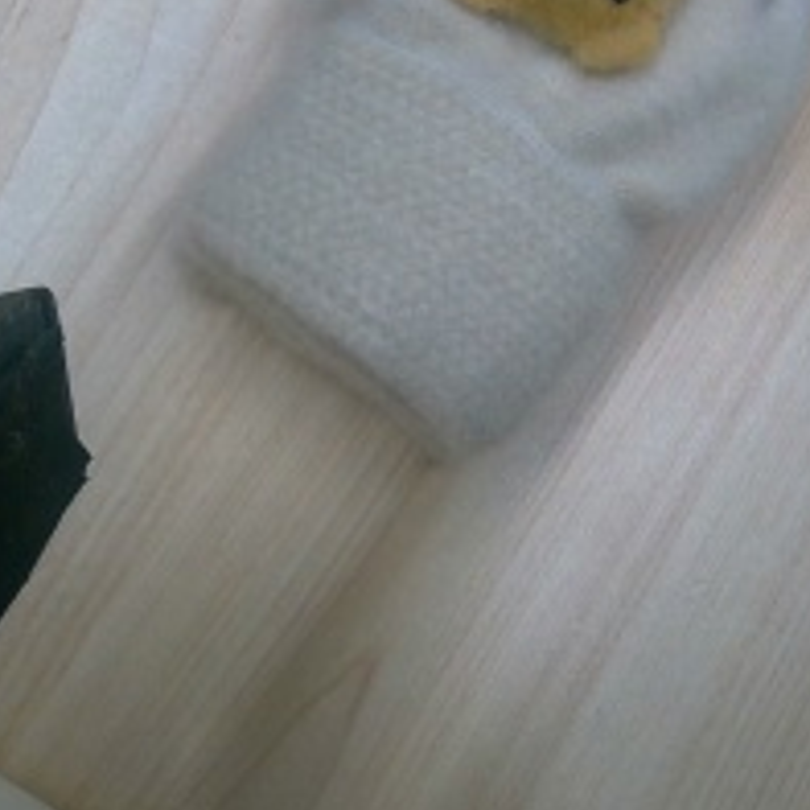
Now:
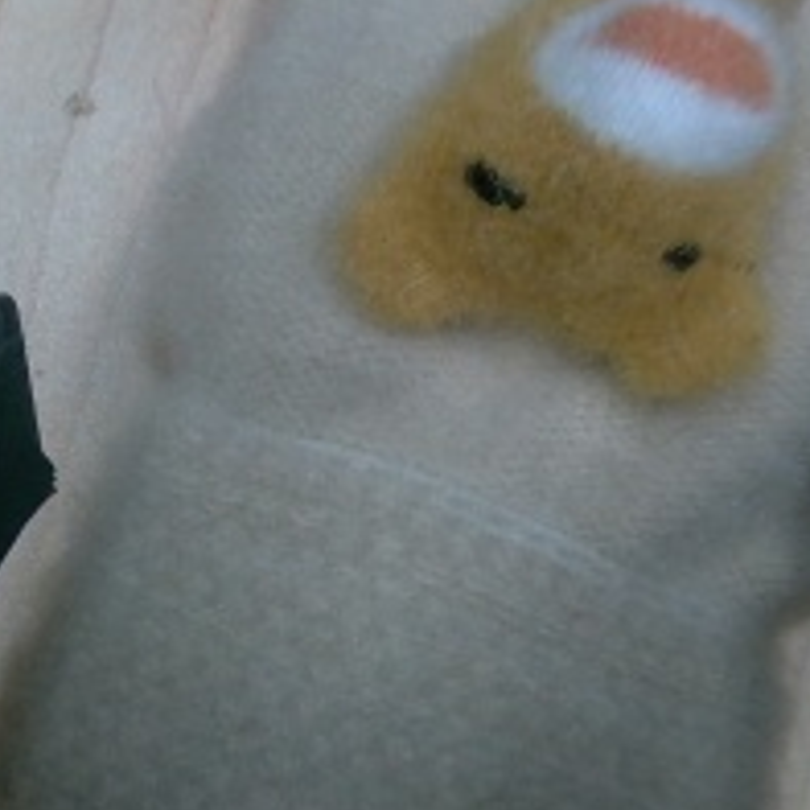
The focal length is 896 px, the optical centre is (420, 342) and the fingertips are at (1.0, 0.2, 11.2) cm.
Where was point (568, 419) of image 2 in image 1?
[543, 72]
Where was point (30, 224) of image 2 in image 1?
out of view
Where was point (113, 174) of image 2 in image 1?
out of view
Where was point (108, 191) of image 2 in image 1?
out of view
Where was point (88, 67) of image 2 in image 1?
out of view
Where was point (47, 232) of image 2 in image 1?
out of view
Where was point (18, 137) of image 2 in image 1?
out of view
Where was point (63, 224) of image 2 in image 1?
out of view
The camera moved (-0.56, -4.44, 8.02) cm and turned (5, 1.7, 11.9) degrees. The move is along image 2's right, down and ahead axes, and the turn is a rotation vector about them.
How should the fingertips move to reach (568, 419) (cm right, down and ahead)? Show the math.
In image 1: (543, 72)
Lens distortion: small
Corrected for the turn = (543, 72) rotated by (-5, -1.7, -11.9) degrees = (465, 139)
Disparity in y = 139 - 419 = -280 px
Pixels from centre = 139 - 342 = -203 px
Depth = (focal length * move down - pixels from centre * move ahead) / disparity = (896 * (-4.44) - (-203) * 8.02) / (-280) = (-3978.24 - (-1628.06)) / (-280) = -2350.18 / (-280) = 8.4 cm
Right of the camera = (x - centre x) * depth / focal length = (568 - 420) * 8.4 / 896 = 1.4 cm
Down from the camera = (y - centre y) * depth / focal length = (419 - 342) * 8.4 / 896 = 0.7 cm
Offset = (right, down, depth) - fingertips = (1.4, 0.7, 8.4) - (1.0, 0.2, 11.2) = (0.4, 0.5, -2.8) cm
Between the fingers? maybe
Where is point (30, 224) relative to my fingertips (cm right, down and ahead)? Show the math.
In image 1: out of view, so can't triangulate
Depth ≈ 12.6 cm
Right of the camera = (x - centre x) * depth / focal length = (30 - 420) * 12.6 / 896 = -5.5 cm
Down from the camera = (y - centre y) * depth / focal length = (224 - 342) * 12.6 / 896 = -1.7 cm
Offset = (right, down, depth) - fingertips = (-5.5, -1.7, 12.6) - (1.0, 0.2, 11.2) = (-6.5, -1.9, 1.4) cm
Between the fingers? no
